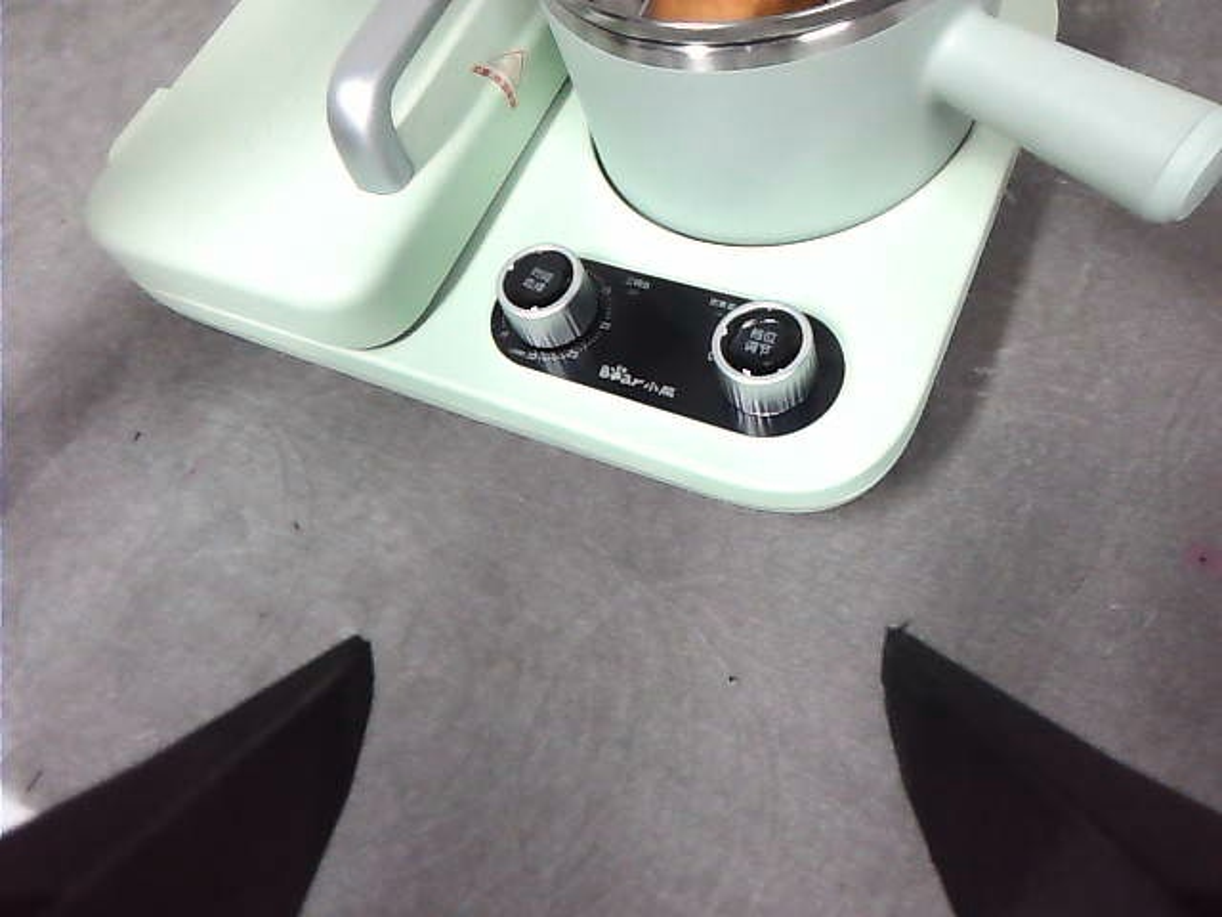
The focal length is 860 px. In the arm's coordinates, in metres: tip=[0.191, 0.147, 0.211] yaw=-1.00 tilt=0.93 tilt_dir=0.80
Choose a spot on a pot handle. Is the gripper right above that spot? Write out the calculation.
Pot handle: pixel (1131, 134)
Going straight down, the gripper lands at: (796, 831)
Offset right in the picture ≈ 0.118 m
Offset up in the picture ≈ 0.158 m
Picture right, in the arm's axes = (cos(yaw), sin(yaw)) = (cos(-1.00), sin(-1.00)) = (0.540, -0.841)
Picture up, in the arm's axes = (-sin(yaw), cos(yaw)) = (0.841, 0.540)
Move = offset right × picture right + offset up × picture up = 0.118 × (0.540, -0.841) + 0.158 × (0.841, 0.540) = (0.197, -0.014) m
Goal = tip + move = (0.191, 0.147) + (0.197, -0.014) = (0.388, 0.133) m
Distance to move = √(0.197² + (-0.014)²) = 0.197 m
Lined up (within 0.02 m)? 0.197 ≥ 0.02, so no
